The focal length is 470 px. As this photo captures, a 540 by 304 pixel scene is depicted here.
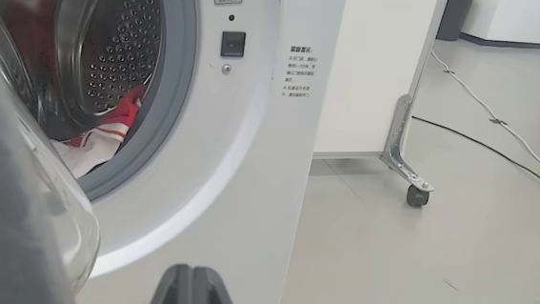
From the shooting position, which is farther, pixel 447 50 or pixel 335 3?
pixel 447 50

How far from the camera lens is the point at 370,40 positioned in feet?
3.722

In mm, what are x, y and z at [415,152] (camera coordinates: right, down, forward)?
(446, 9, 1537)

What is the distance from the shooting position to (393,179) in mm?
1334

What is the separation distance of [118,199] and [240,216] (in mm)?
125

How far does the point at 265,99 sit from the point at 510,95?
2154mm

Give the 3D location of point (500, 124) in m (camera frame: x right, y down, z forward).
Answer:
(0.848, -0.090, 1.895)

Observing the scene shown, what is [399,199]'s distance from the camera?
122.9cm

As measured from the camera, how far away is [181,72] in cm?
40.8

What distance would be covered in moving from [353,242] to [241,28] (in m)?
0.696

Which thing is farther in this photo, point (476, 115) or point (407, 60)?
point (476, 115)

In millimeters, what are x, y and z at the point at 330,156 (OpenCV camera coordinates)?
(153, 18, 1262)

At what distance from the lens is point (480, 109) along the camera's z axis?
205.0 centimetres

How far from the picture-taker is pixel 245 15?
0.412 metres

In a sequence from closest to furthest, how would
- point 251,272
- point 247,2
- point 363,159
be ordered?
point 247,2, point 251,272, point 363,159

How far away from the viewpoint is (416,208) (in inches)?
47.35

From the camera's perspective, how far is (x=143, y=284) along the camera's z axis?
0.468 meters

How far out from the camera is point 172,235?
17.93 inches

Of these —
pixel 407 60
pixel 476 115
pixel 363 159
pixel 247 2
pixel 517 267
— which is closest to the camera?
pixel 247 2

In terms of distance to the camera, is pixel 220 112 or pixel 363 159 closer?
pixel 220 112

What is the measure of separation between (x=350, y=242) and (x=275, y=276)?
1.653ft

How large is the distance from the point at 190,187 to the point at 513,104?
206.2 cm

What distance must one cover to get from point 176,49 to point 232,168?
0.400 feet
